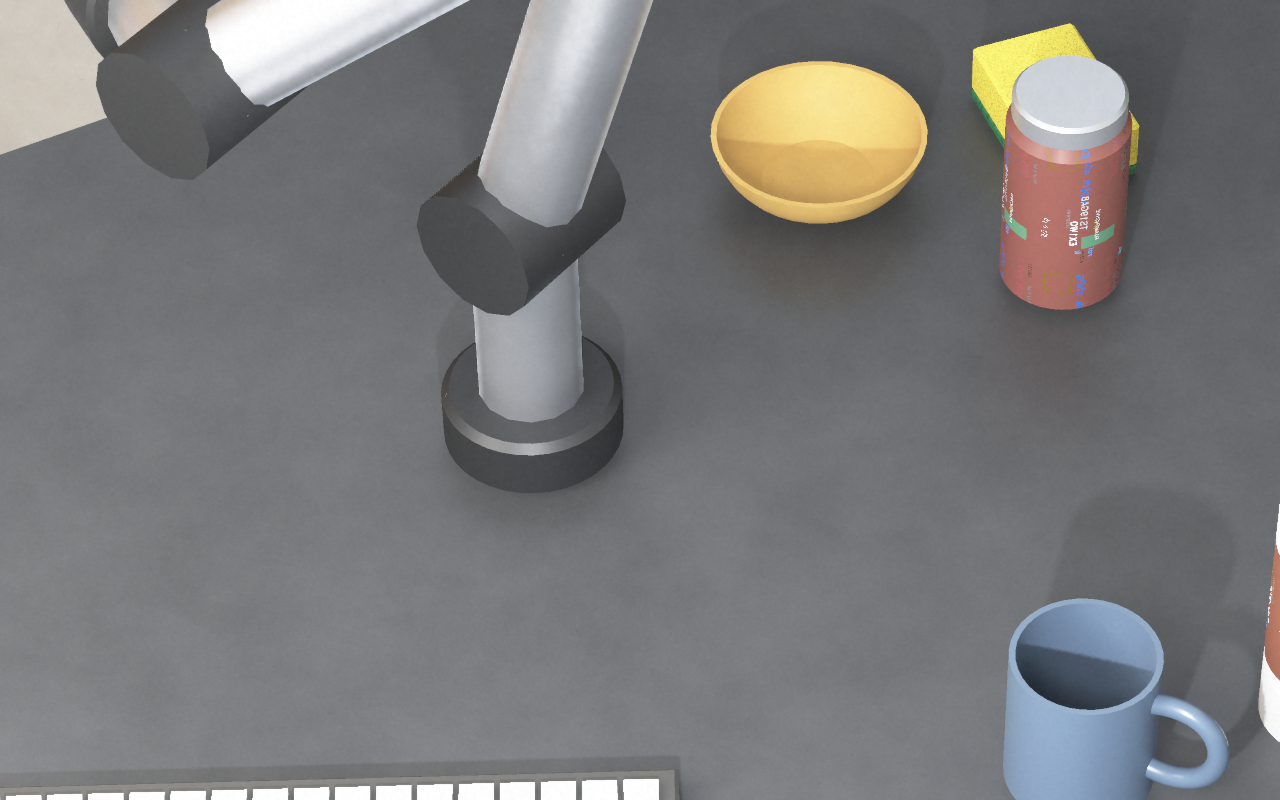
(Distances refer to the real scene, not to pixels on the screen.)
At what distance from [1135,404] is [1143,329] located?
5.4cm

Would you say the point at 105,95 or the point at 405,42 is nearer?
the point at 105,95

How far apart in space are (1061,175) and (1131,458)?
0.14 meters

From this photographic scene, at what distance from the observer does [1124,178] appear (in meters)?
2.35

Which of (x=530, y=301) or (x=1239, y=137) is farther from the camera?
(x=1239, y=137)

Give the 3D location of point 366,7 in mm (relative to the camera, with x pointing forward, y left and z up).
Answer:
(2055, 120, 172)

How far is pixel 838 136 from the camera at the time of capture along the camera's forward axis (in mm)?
2483

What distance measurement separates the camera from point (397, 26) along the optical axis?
2.06m

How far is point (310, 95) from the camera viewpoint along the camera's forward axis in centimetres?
252.5

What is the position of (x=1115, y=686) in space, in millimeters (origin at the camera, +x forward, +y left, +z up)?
(2182, -221, -133)

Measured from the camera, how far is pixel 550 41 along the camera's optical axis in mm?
2094

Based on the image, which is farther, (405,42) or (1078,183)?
(405,42)

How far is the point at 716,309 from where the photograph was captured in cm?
240.2

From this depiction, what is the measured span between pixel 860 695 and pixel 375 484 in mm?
275

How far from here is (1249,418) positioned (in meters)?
2.34

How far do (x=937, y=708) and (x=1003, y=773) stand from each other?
0.164 feet

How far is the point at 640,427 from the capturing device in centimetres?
234.5
